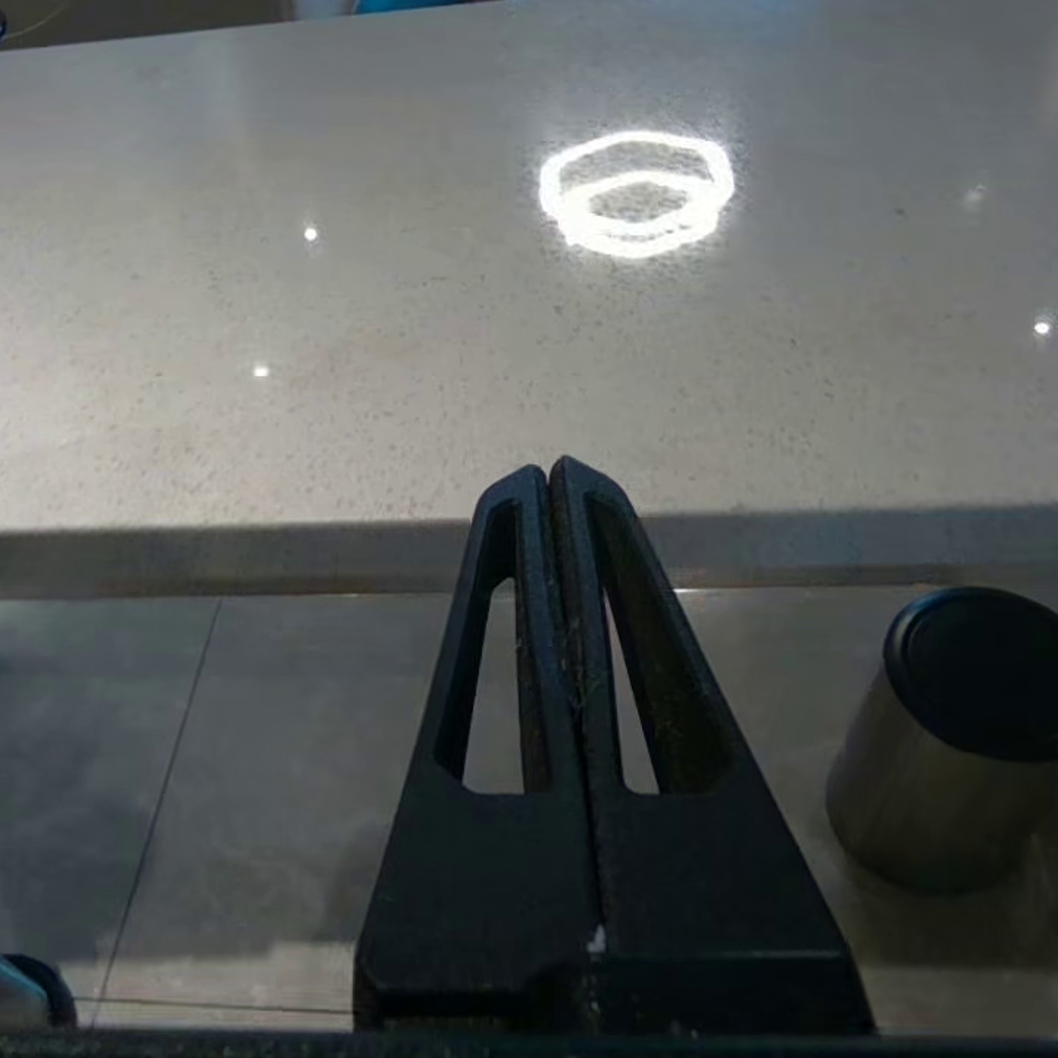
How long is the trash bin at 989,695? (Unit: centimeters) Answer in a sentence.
Taking its longest dimension, the trash bin at 989,695 measures about 34.9cm.
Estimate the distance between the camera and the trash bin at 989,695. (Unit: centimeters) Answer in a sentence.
In this image, the depth of the trash bin at 989,695 is roughly 89.6cm.
